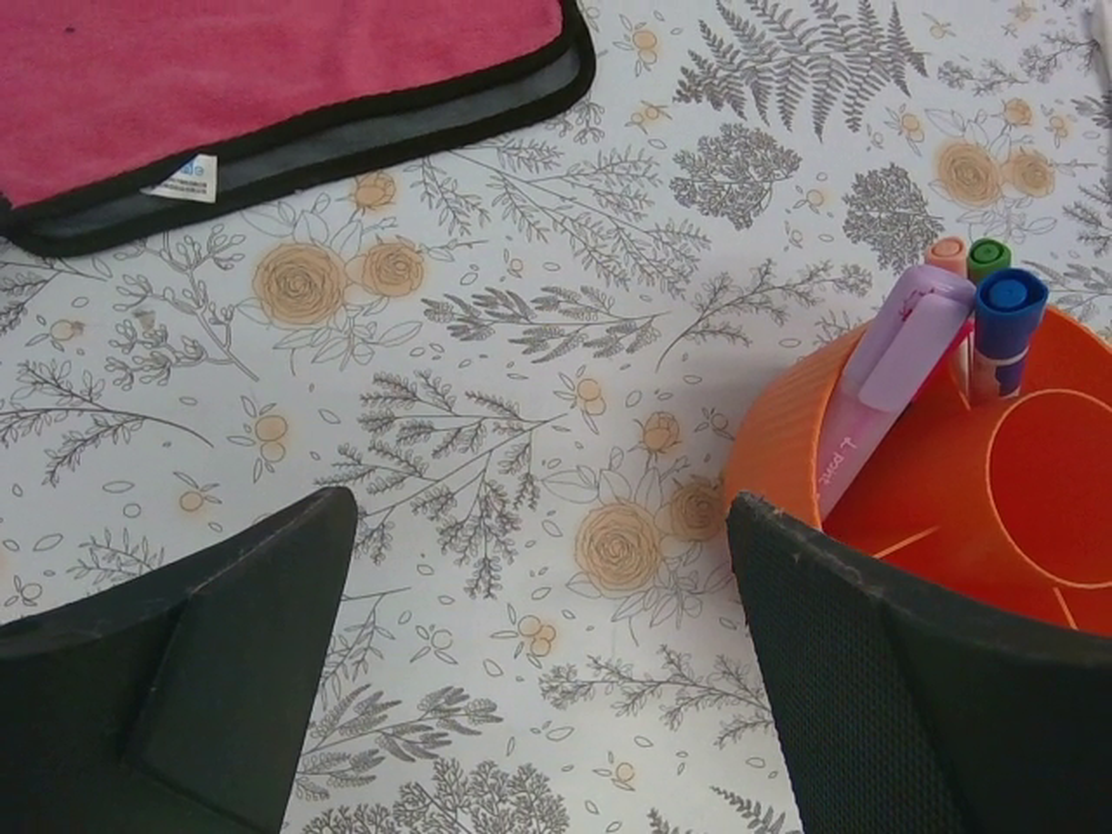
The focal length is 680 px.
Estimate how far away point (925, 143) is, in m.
0.373
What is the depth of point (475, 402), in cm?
30.2
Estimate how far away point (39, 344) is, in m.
0.277
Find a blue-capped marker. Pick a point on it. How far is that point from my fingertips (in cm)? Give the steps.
Where the fingertips would meet: pixel (536, 505), depth: about 14.9 cm
Blue-capped marker: pixel (1013, 296), depth: about 18.7 cm
Forward = object depth - fingertip depth = 18.7 - 14.9 = 3.8 cm
Right of the fingertips: about 13.2 cm
Down from the fingertips: about -5.3 cm
Straight-line distance = sqrt(forward^2 + right^2 + down^2) = sqrt(3.8^2 + 13.2^2 + (-5.3)^2) = 14.7 cm
